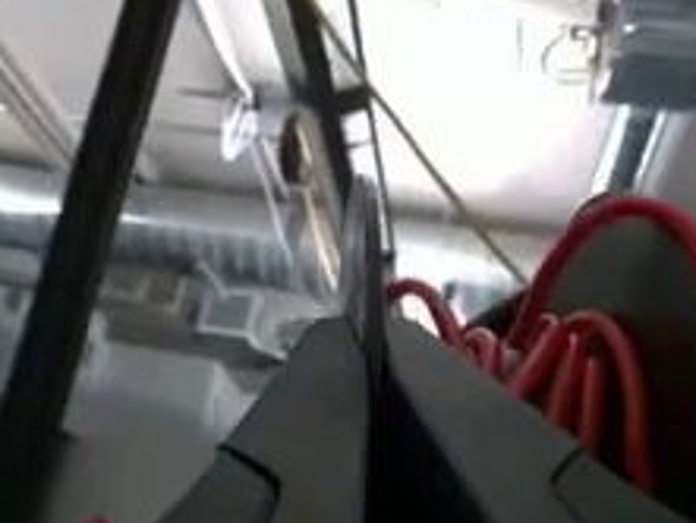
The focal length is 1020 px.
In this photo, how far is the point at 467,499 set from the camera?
0.07 m

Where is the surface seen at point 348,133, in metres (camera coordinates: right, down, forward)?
(-0.005, -0.328, 2.607)

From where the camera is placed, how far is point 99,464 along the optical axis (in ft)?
17.22

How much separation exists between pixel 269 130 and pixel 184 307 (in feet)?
4.88

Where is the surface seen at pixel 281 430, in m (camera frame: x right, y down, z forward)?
(-0.005, 0.013, 0.079)

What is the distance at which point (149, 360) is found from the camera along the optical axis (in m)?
5.48

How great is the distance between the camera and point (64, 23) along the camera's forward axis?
3.41 meters

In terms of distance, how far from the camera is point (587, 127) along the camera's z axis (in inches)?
138.69

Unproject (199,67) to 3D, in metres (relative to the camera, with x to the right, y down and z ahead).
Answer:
(-0.544, -0.707, 3.656)

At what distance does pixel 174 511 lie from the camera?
66 millimetres

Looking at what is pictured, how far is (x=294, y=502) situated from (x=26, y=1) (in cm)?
354.6

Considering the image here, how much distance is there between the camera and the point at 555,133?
11.755 ft

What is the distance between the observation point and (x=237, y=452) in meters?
0.07

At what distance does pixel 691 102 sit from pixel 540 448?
3.02 m

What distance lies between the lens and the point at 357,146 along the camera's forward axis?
2.68 m
